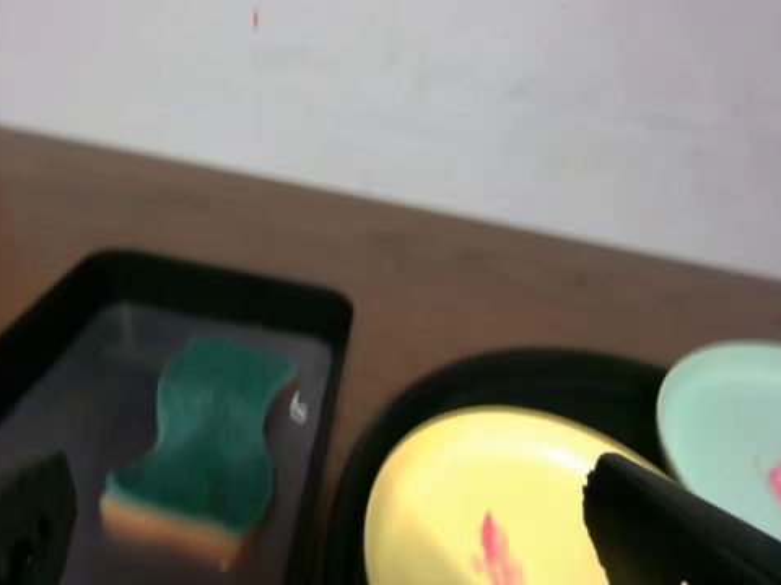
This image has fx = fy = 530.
Turning the picture 90 degrees clockwise into portrait, which half would hold the small rectangular dark tray at 54,392, the bottom or top?
Answer:
top
Would shoving the sponge rightward bring it closer to the middle of the picture?
Answer:
yes
If this photo were printed on thin paper and viewed from the back against a light, which side would the sponge be on, left or right?
Answer:
right
